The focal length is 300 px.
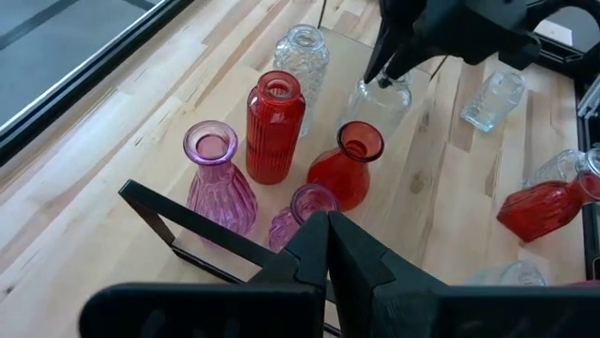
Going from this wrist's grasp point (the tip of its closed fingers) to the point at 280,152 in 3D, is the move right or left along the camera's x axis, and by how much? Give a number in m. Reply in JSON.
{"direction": "left", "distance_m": 0.031}

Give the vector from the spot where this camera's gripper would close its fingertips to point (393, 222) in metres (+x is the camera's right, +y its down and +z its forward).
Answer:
(0.110, 0.048, 0.291)

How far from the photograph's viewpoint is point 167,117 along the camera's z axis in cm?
42.0

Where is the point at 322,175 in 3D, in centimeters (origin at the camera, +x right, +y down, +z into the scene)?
(2.1, 0.4, 30.8)

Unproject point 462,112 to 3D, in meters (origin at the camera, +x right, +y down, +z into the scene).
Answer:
(0.273, -0.101, 0.514)

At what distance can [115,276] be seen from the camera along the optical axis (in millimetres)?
319

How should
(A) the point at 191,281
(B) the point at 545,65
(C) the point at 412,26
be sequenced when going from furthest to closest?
(B) the point at 545,65 > (A) the point at 191,281 > (C) the point at 412,26

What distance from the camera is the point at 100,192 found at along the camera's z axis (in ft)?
1.173

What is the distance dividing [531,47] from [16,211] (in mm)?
523

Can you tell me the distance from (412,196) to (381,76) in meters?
0.198

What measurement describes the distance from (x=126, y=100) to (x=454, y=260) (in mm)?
493

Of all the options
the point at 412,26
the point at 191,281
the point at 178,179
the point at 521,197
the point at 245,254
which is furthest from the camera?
the point at 521,197

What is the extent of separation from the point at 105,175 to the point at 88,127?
0.078 metres

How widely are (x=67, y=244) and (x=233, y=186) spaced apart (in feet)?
0.739

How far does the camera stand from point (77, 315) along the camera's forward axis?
297mm

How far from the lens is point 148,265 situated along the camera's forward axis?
0.329 m

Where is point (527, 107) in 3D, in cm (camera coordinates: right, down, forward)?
(41.4, -11.7, 55.2)

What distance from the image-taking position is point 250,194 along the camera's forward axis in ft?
0.913

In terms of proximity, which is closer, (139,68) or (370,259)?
(370,259)

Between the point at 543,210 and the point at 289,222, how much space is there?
1.111ft

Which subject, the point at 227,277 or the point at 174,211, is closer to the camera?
the point at 174,211

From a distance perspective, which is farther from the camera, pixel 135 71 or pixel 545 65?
pixel 545 65

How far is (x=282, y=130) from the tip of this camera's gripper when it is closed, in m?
0.165

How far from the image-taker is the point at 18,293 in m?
0.299

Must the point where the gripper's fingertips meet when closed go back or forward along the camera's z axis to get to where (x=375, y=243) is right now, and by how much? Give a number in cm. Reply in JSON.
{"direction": "back", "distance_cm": 3.2}

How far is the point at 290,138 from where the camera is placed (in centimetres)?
27.7

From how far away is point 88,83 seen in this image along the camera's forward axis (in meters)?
0.417
